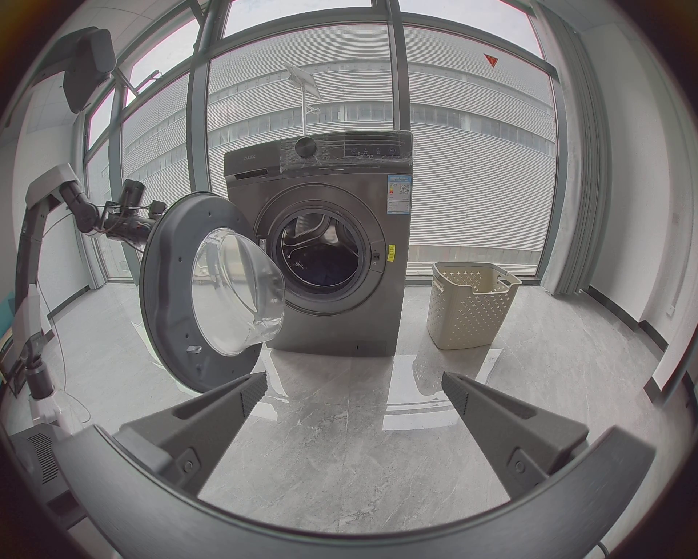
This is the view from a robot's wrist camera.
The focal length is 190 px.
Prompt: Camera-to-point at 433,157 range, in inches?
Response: 40.9 inches

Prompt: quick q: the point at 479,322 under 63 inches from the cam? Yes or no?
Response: yes

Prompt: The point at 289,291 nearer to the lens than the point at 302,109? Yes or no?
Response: yes

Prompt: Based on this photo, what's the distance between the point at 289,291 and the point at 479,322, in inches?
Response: 31.5 inches

